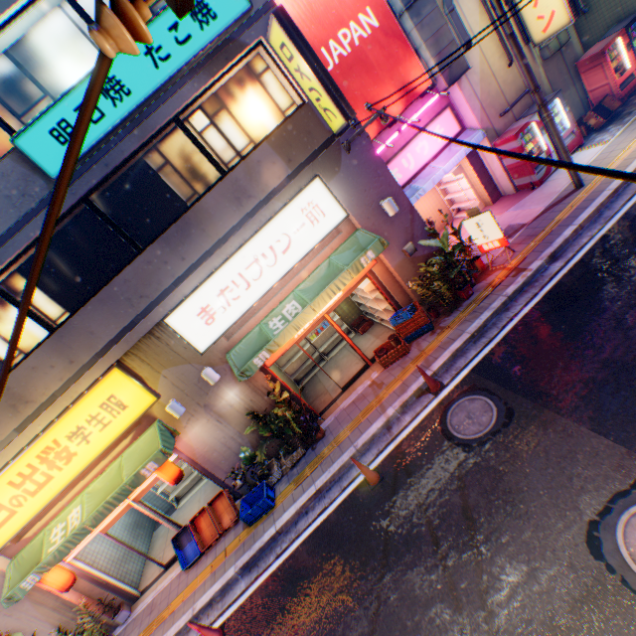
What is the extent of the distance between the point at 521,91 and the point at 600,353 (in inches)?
411

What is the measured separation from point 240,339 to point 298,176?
180 inches

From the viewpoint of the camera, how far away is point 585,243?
316 inches

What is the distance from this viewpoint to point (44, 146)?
6.59 m

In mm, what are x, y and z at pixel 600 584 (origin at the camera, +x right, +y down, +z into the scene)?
(3405, 3214, 3830)

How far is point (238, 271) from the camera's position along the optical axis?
8.28 meters

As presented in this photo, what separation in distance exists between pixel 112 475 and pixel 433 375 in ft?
28.4

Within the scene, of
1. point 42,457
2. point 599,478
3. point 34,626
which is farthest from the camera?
point 34,626

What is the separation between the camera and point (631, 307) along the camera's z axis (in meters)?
6.04

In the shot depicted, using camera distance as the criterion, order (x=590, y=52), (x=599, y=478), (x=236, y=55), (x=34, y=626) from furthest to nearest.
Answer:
(x=590, y=52) → (x=34, y=626) → (x=236, y=55) → (x=599, y=478)

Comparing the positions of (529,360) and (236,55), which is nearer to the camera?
(529,360)

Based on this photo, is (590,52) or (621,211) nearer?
(621,211)

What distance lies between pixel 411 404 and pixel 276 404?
3764 millimetres

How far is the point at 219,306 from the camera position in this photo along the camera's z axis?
8.32 metres

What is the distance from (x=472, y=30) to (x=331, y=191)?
7.86m

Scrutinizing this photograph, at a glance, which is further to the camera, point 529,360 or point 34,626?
point 34,626

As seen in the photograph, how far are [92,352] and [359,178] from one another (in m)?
8.01

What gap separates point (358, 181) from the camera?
28.0 ft

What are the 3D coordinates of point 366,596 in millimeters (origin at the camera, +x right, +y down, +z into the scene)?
(834, 4825, 5504)

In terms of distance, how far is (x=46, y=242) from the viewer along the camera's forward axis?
1.39 meters

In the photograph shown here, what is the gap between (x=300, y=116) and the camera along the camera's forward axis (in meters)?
7.84

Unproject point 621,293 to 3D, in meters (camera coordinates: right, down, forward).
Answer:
(6.09, -0.49, 6.38)

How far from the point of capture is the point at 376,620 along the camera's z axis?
5145mm
